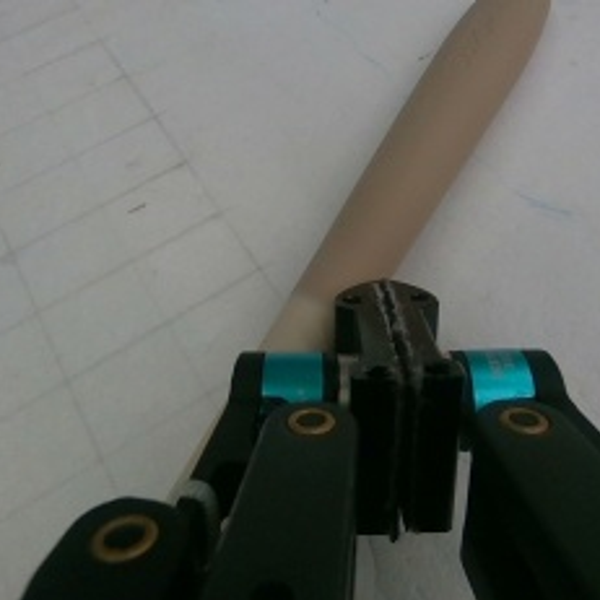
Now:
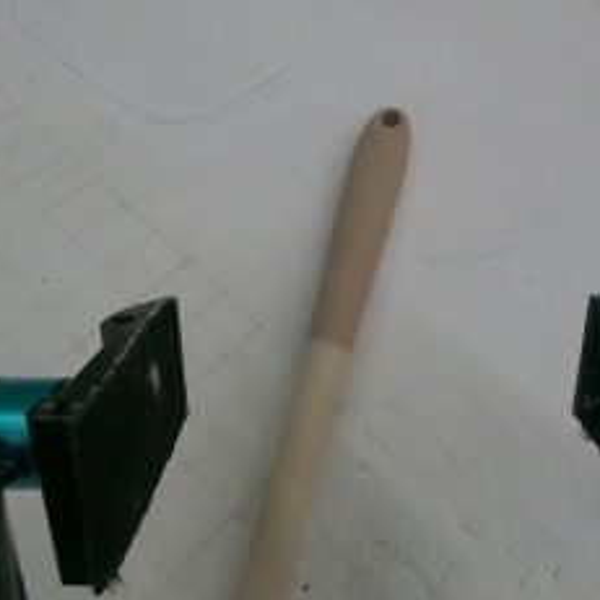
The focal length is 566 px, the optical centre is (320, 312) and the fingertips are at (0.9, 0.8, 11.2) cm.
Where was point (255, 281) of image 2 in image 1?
[269, 202]
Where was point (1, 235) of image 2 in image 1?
out of view
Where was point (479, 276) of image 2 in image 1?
out of view
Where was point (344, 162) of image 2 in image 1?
[438, 46]
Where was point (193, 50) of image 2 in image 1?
out of view
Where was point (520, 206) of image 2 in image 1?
out of view
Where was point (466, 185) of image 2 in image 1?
out of view
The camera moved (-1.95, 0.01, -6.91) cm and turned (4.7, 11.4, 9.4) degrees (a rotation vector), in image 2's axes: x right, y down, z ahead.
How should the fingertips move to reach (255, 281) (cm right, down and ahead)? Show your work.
Match in image 1: (269, 202)
Lens distortion: small
Without the rotation = (269, 202) rotated by (-4.7, -11.4, -9.4) degrees = (139, 265)
Shift in x = 139 - 255 = -116 px
Pixels from centre = 139 - 320 = -181 px
Depth = (focal length * move right - pixels from centre * move ahead) / shift = (566 * (-1.95) - (-181) * (-6.91)) / (-116) = (-1103.7 - 1250.71) / (-116) = -2354.41 / (-116) = 20.3 cm
Right of the camera = (x - centre x) * depth / focal length = (255 - 320) * 20.3 / 566 = -2.3 cm
Down from the camera = (y - centre y) * depth / focal length = (281 - 312) * 20.3 / 566 = -1.1 cm
Offset = (right, down, depth) - fingertips = (-2.3, -1.1, 20.3) - (0.9, 0.8, 11.2) = (-3.2, -1.9, 9.1) cm
Between the fingers? no
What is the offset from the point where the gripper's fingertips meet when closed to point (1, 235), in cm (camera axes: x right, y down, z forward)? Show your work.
Match in image 1: out of view, so can't triangulate
Estimated depth ≈ 20.9 cm
Right of the camera = (x - centre x) * depth / focal length = (1 - 320) * 20.9 / 566 = -11.8 cm
Down from the camera = (y - centre y) * depth / focal length = (235 - 312) * 20.9 / 566 = -2.8 cm
Offset = (right, down, depth) - fingertips = (-11.8, -2.8, 20.9) - (0.9, 0.8, 11.2) = (-12.7, -3.6, 9.7) cm
Between the fingers? no
